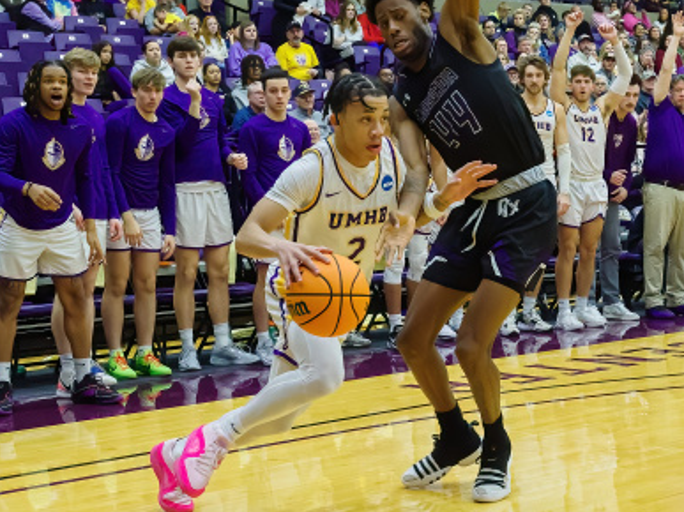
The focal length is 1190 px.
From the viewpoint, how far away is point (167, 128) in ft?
25.7

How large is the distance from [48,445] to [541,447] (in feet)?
7.75

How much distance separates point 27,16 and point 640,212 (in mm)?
7039

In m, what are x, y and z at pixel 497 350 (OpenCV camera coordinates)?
(1.12, 0.68, 8.54)

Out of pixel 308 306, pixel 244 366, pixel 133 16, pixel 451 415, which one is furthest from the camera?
pixel 133 16

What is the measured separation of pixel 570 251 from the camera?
952 cm

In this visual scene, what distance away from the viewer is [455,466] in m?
5.08

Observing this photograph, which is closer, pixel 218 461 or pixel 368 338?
pixel 218 461

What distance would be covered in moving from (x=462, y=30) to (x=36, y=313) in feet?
14.0

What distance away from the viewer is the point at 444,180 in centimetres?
512

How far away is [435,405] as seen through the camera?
15.5ft

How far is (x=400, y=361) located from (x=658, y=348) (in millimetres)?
1890

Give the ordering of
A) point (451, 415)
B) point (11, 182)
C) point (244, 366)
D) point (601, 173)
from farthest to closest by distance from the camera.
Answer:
point (601, 173), point (244, 366), point (11, 182), point (451, 415)

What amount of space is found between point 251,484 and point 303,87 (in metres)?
5.40

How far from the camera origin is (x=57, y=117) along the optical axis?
669cm

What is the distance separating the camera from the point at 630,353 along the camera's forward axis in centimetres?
824

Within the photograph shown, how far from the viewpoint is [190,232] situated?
26.2 ft

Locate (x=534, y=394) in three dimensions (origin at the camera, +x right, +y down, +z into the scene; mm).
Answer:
(1100, 793, 6763)

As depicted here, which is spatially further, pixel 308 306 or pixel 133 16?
pixel 133 16

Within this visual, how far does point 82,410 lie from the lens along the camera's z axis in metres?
6.76

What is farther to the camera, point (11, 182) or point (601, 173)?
point (601, 173)

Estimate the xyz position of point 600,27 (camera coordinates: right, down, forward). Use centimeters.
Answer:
(186, -165, 853)

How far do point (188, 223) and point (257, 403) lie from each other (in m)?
3.78
